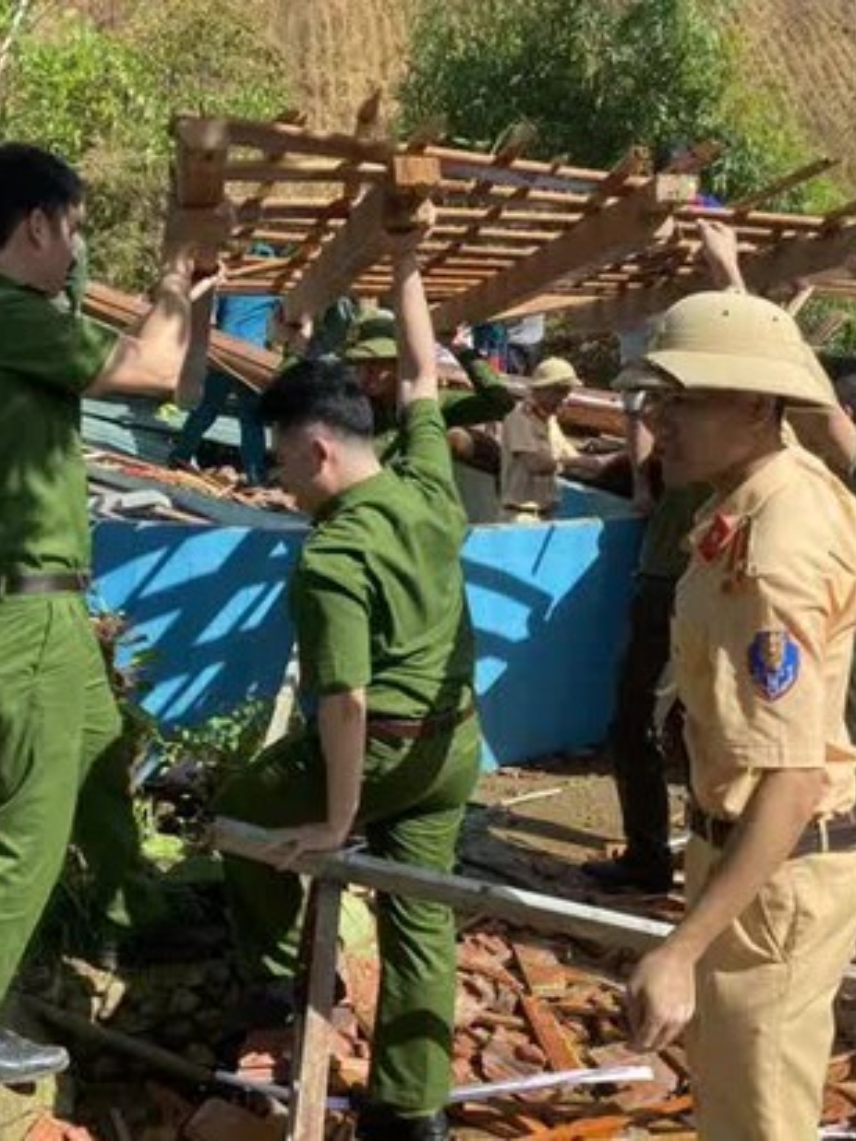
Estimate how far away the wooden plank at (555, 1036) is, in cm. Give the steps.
Opposite edges: (526, 993), (569, 1069)
True span: about 25.5 cm
Span in the image = sqrt((569 - 526)^2 + (1069 - 993)^2) = 87 px
Focal length: about 1510 px
Depth = focal length * true span / span in the image = 1510 * 25.5 / 87 = 442.6 cm
